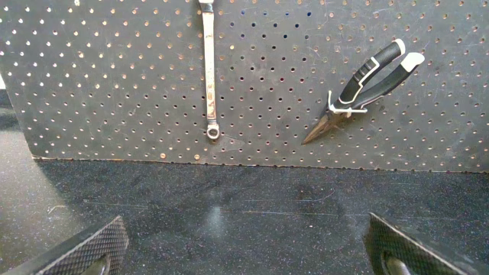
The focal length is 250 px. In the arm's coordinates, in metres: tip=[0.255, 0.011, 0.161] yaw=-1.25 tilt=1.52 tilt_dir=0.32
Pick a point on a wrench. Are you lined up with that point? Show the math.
Wrench: at (212, 117)
Going straight down, the gripper lands: below the picture
Offset right in the picture ≈ -0.051 m
Offset up in the picture ≈ 0.245 m
Picture right, in the arm's axes = (cos(yaw), sin(yaw)) = (cos(-1.25), sin(-1.25)) = (0.315, -0.949)
Picture up, in the arm's axes = (-sin(yaw), cos(yaw)) = (0.949, 0.315)
Move = offset right × picture right + offset up × picture up = -0.051 × (0.315, -0.949) + 0.245 × (0.949, 0.315) = (0.216, 0.126) m
Target = tip + move = (0.255, 0.011) + (0.216, 0.126) = (0.471, 0.137) m
Length of the move = √(0.216² + 0.126²) = 0.250 m
Lined up (within 0.02 m)? 0.250 ≥ 0.02, so no
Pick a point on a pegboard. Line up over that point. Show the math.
Pegboard: at (102, 57)
Going straight down, the gripper lands: below the picture
Offset right in the picture ≈ -0.196 m
Offset up in the picture ≈ 0.252 m
Picture right, in the arm's axes = (cos(yaw), sin(yaw)) = (cos(-1.25), sin(-1.25)) = (0.315, -0.949)
Picture up, in the arm's axes = (-sin(yaw), cos(yaw)) = (0.949, 0.315)
Move = offset right × picture right + offset up × picture up = -0.196 × (0.315, -0.949) + 0.252 × (0.949, 0.315) = (0.177, 0.265) m
Target = tip + move = (0.255, 0.011) + (0.177, 0.265) = (0.432, 0.276) m
Length of the move = √(0.177² + 0.265²) = 0.319 m
Lined up already (within 0.02 m)? 0.319 ≥ 0.02, so no
